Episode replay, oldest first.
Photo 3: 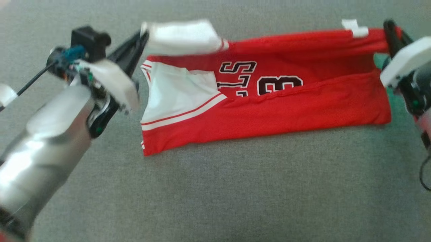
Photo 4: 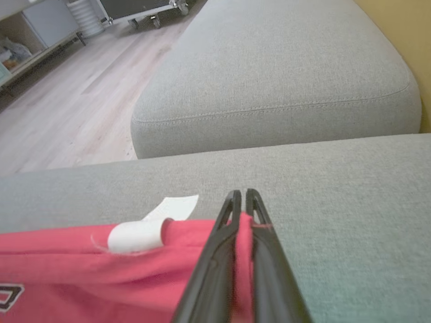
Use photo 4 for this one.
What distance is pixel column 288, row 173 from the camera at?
Pixel column 288, row 173 sits 22.1 centimeters from the camera.
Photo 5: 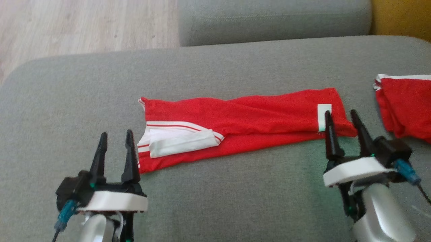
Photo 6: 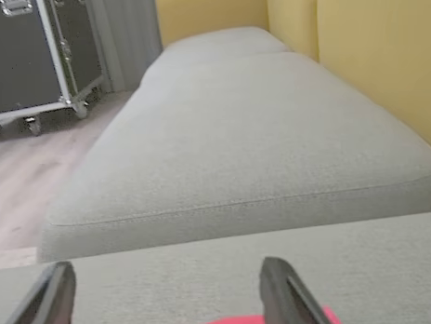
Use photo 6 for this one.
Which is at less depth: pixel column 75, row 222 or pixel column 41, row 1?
Checking pixel column 75, row 222 against pixel column 41, row 1, the one with less depth is pixel column 75, row 222.
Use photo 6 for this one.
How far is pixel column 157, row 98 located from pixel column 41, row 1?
The distance from pixel column 157, row 98 to pixel column 41, row 1 is 166.0 centimeters.
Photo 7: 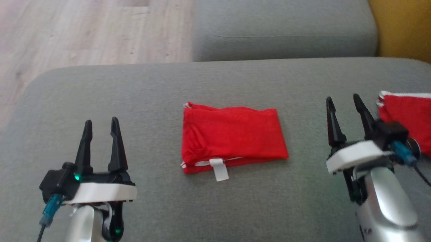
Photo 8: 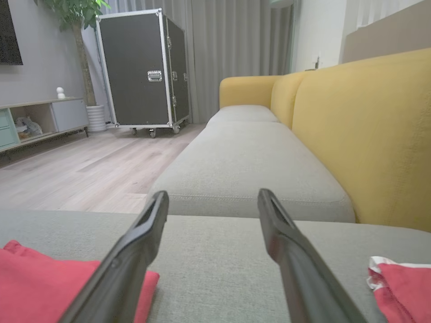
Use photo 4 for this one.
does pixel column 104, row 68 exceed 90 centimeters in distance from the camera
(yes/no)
yes
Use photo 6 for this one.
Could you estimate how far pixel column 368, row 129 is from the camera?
From where the picture was taken, pixel column 368, row 129 is about 69.4 centimeters away.
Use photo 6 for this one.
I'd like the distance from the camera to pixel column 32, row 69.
Along the camera's viewing axis, pixel column 32, row 69 is 252.6 centimeters out.
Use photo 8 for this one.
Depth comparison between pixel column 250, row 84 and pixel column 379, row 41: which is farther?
Comparing pixel column 379, row 41 and pixel column 250, row 84, the more distant object is pixel column 250, row 84.
